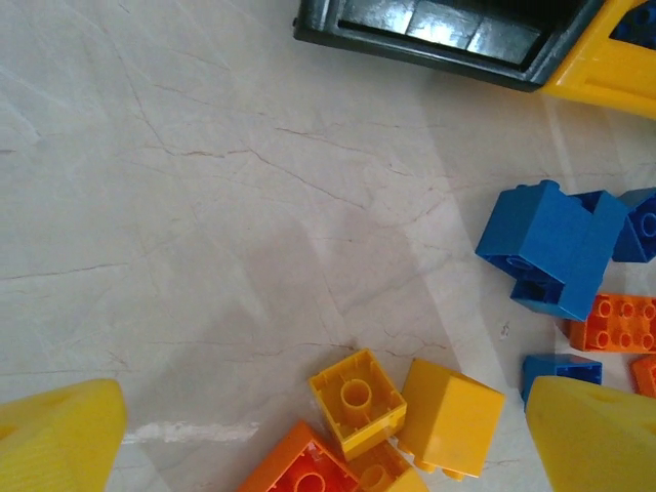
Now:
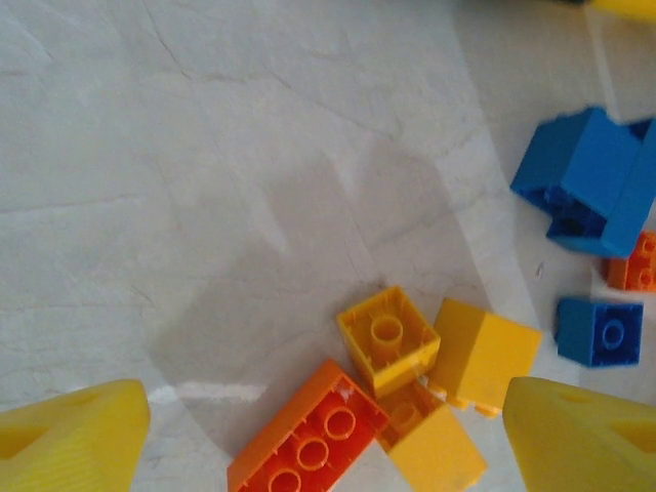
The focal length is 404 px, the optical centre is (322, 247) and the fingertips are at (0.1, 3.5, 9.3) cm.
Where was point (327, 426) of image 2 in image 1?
[297, 490]
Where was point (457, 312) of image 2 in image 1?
[425, 373]
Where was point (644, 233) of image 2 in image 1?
[599, 296]
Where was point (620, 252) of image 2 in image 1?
[578, 315]
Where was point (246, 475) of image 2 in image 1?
out of view
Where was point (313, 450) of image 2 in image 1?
out of view
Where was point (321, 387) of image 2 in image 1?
[291, 452]
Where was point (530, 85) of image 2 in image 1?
[492, 157]
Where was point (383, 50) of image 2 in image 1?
[355, 127]
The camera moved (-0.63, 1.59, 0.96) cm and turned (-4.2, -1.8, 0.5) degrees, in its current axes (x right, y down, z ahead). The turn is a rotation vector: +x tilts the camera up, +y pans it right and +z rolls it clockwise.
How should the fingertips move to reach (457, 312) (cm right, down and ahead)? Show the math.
Same point in image 1: (425, 373)
Lens distortion: small
Without the rotation = (425, 373) rotated by (4.2, 1.8, -0.5) degrees = (437, 341)
Shift in y = 341 − 312 = 29 px
Pixels from centre = 341 − 247 = 94 px
Depth = (focal length × move down − pixels from centre × move ahead) / shift = (404 × 1.59 − 94 × 0.96) / 29 = (642.36 − 90.24) / 29 = 552.12 / 29 = 19.0 cm
Right of the camera = (x − centre x) × depth / focal length = (457 − 322) × 19.0 / 404 = 6.3 cm
Down from the camera = (y − centre y) × depth / focal length = (312 − 247) × 19.0 / 404 = 3.1 cm
Offset = (right, down, depth) − fingertips = (6.3, 3.1, 19.0) − (0.1, 3.5, 9.3) = (6.2, -0.4, 9.7) cm
Would the fingertips close on that exact spot? no
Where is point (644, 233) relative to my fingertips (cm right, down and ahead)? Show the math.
Same point in image 1: (599, 296)
Lens distortion: small
Without the rotation = (599, 296) rotated by (4.2, 1.8, -0.5) degrees = (617, 264)
Shift in y = 264 − 233 = 31 px
Pixels from centre = 264 − 247 = 17 px
Depth = (focal length × move down − pixels from centre × move ahead) / shift = (404 × 1.59 − 17 × 0.96) / 31 = (642.36 − 16.32) / 31 = 626.04 / 31 = 20.2 cm
Right of the camera ≈ 16.3 cm
Down from the camera ≈ -0.7 cm
Offset = (right, down, depth) − fingertips = (16.3, -0.7, 20.2) − (0.1, 3.5, 9.3) = (16.2, -4.2, 10.9) cm
Would the fingertips close on that exact spot? no
